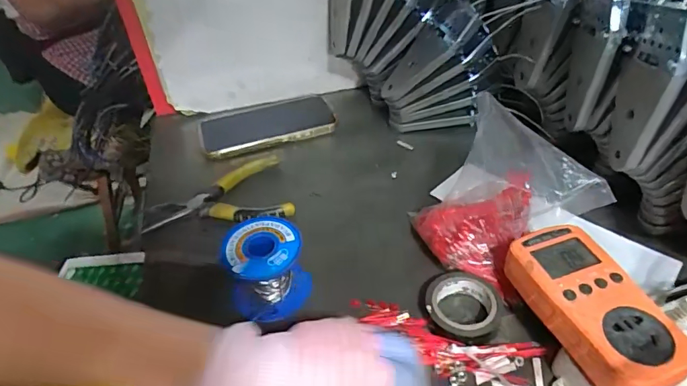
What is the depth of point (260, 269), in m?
0.35
